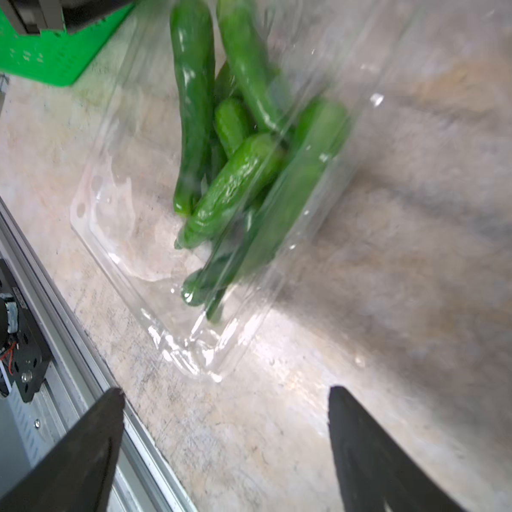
In image space, the end effector points at the container at pixel [330, 41] after moving up.
Relative to the end effector, the container at pixel [330, 41] falls on the right.
Projected onto the approach axis, the distance from the fingertips to the container at pixel [330, 41] comes to 12.9 cm.
